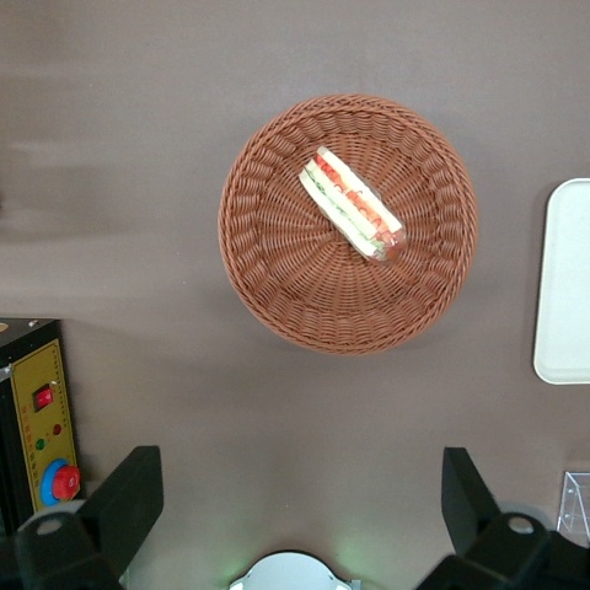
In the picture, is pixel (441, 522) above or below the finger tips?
below

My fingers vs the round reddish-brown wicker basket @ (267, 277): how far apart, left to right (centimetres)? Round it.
left: 8 cm

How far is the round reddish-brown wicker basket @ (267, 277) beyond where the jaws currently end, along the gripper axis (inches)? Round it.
17 in

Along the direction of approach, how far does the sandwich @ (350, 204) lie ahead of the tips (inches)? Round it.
14 in

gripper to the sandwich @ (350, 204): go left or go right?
right

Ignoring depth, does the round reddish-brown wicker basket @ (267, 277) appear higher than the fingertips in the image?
yes

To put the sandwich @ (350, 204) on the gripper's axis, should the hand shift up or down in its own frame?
up

